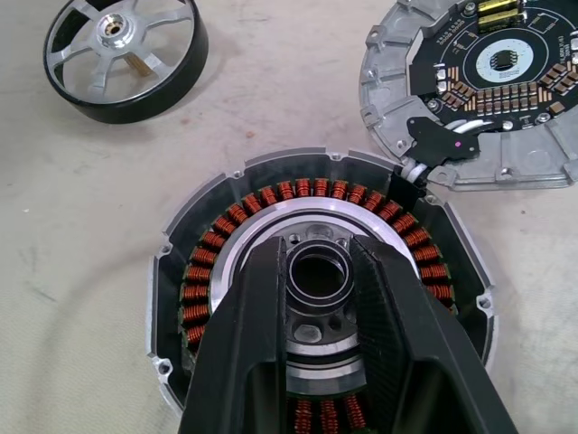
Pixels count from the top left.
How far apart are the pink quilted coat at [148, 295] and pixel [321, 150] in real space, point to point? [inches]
No pink quilted coat in view, so I can't say.
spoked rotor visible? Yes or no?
yes
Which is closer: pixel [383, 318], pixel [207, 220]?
pixel [383, 318]
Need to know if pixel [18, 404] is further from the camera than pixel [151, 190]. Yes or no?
no
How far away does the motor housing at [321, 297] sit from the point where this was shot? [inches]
around 3.6 inches
